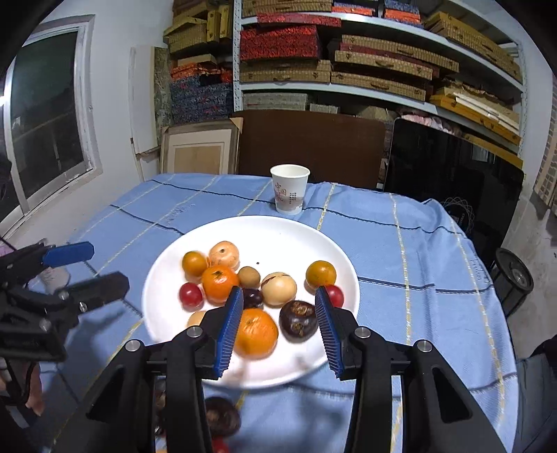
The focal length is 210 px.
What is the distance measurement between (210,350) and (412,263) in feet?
1.108

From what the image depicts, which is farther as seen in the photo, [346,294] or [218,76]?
[218,76]

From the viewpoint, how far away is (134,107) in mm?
1000

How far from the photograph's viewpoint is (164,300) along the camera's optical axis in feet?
0.735

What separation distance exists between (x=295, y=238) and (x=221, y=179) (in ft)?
1.092

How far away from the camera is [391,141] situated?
0.956 m

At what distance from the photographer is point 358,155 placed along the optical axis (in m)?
1.056

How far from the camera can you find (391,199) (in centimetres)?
47.2

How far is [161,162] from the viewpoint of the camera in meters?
1.342

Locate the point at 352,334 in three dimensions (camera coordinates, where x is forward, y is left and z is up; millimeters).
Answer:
(76, -29, -38)

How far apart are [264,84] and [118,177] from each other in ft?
3.647

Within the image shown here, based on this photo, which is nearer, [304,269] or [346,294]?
[346,294]

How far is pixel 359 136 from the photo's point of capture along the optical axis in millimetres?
1003

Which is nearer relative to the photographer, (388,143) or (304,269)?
(304,269)

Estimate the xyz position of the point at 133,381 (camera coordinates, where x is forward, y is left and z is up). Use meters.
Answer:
(0.045, 0.048, -0.047)

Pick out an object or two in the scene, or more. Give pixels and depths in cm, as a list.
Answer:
- round orange tangerine (256,333): 17.3 cm

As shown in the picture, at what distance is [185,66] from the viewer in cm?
108.3

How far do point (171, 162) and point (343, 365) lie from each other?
159.9cm
